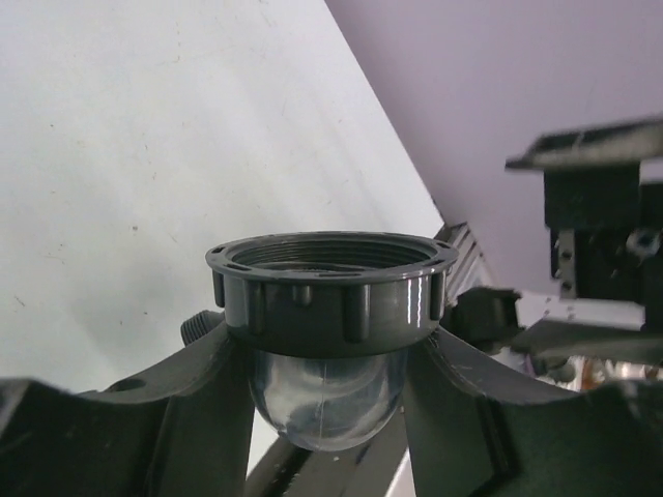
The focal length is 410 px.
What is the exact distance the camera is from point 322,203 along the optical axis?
54.6cm

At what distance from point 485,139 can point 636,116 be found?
8.58 inches

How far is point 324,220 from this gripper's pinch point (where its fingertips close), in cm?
39.6

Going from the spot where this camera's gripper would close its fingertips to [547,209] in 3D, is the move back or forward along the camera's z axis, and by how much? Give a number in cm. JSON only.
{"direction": "forward", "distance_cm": 10.3}

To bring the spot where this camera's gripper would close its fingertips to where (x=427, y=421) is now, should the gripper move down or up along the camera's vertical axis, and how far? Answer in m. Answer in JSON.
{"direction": "down", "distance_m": 0.026}

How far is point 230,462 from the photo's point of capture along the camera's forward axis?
0.10 meters

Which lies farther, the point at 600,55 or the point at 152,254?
the point at 600,55

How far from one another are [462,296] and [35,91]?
505 millimetres

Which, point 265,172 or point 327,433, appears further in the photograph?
point 265,172

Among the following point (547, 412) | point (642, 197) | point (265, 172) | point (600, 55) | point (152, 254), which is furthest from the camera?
point (600, 55)

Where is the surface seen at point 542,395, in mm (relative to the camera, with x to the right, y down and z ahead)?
(34, 24, 67)

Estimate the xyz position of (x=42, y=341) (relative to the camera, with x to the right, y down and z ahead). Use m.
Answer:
(-0.210, 0.065, 0.293)

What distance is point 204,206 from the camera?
0.42 metres

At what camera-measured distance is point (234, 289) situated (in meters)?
0.10

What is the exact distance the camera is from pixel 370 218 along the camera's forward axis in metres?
0.61

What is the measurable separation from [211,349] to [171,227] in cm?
31.6

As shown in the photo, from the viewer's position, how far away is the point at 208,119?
0.45 metres

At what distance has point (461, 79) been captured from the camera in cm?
69.8

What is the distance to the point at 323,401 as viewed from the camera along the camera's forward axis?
4.02 inches

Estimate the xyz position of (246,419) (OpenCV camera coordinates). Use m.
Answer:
(-0.026, 0.049, 0.118)

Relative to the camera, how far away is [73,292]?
0.32 metres

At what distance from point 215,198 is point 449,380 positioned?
0.39m

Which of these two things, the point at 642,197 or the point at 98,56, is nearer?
the point at 642,197

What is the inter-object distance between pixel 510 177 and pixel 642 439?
76.9cm

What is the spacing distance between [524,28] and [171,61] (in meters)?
0.52

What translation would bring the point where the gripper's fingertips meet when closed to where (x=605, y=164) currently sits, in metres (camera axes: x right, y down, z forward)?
(0.146, -0.064, 0.066)

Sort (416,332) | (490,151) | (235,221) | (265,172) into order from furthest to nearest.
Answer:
(490,151) → (265,172) → (235,221) → (416,332)
